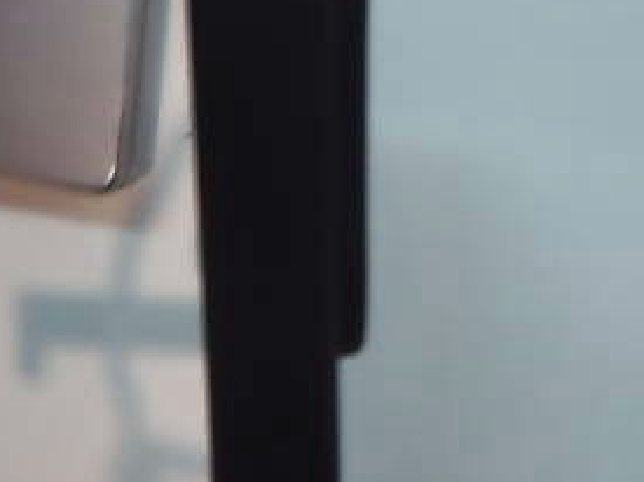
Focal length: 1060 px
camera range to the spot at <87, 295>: 0.235 meters.
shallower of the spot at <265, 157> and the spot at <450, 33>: The spot at <265, 157>.
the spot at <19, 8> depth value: 0.212 meters.
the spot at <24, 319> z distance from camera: 0.239 meters.
